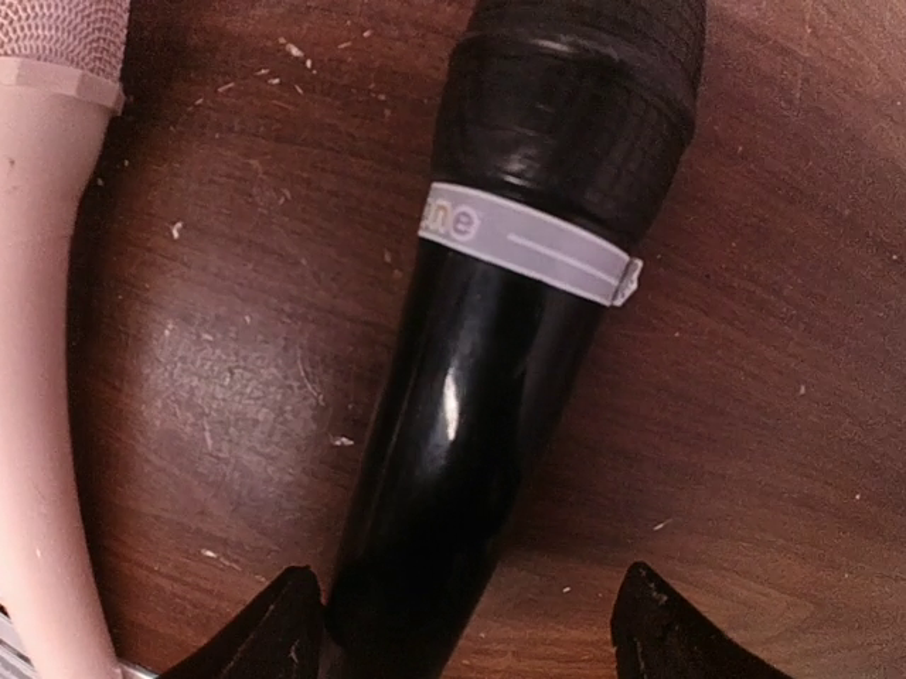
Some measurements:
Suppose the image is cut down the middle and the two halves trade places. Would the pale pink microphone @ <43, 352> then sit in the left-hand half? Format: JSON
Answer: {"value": "no"}
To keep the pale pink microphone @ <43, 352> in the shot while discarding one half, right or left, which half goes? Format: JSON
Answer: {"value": "right"}
